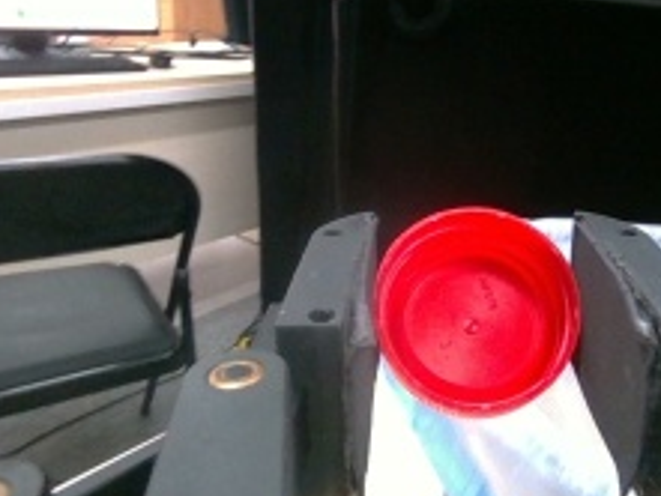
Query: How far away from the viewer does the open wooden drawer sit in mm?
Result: Open wooden drawer not found
Query: Locate the cap with one point.
Result: [477, 312]
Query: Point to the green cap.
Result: Not in frame
Query: Could you work out the distance between the spot at pixel [420, 237] and the spot at pixel [118, 437] in mm?
Result: 1643 millimetres
